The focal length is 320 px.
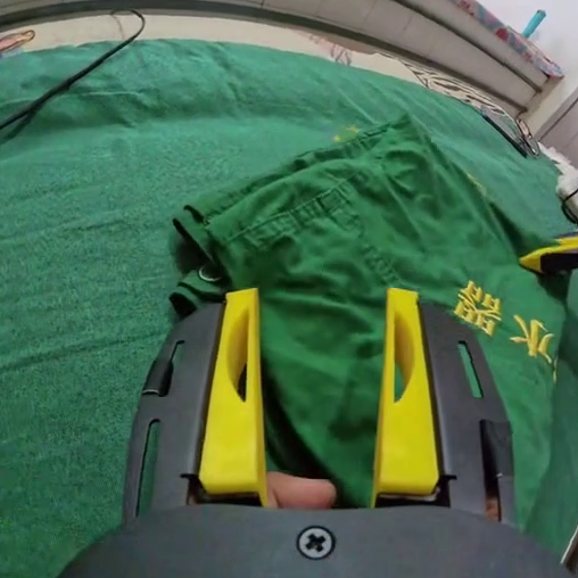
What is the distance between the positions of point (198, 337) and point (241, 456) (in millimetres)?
42

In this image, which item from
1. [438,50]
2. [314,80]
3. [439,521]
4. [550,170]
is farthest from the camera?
[438,50]

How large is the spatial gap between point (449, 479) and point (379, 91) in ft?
1.821

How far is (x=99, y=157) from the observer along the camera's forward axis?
0.767 ft

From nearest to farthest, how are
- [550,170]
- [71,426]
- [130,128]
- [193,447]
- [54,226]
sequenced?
1. [193,447]
2. [71,426]
3. [54,226]
4. [130,128]
5. [550,170]

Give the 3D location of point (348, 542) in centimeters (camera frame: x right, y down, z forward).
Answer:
(0.9, 4.3, 4.4)

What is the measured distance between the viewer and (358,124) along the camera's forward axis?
1.256 feet

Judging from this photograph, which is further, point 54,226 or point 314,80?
point 314,80

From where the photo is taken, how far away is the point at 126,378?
155 mm

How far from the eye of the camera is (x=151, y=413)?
0.250ft

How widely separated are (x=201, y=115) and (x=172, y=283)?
21.0cm

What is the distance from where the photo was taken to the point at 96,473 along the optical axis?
12.5cm

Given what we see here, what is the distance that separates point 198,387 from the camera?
83 millimetres

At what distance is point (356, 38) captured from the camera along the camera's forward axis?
3.495 feet

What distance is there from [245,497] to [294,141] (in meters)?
0.324

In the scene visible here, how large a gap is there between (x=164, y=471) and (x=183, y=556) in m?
0.024

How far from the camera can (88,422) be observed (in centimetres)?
13.7

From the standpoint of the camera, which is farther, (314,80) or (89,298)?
(314,80)

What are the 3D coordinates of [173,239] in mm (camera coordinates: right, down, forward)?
(-78, -34, 209)

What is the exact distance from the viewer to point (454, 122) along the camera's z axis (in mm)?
518

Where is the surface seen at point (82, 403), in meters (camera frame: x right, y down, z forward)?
(-0.108, 0.057, 0.141)

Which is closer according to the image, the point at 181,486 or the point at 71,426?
the point at 181,486

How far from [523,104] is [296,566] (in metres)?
2.801
